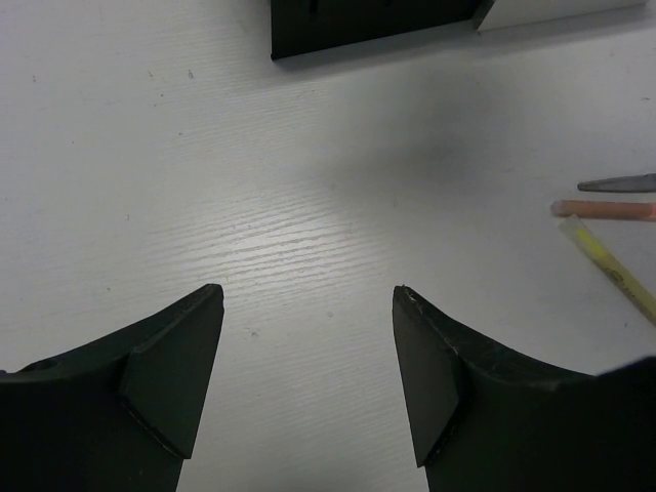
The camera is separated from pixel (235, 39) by 33 centimeters.
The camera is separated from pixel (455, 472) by 8 centimeters.
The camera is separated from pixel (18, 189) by 28 centimeters.
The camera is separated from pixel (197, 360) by 12 centimeters.
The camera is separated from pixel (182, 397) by 11 centimeters.
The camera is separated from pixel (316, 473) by 26 centimeters.
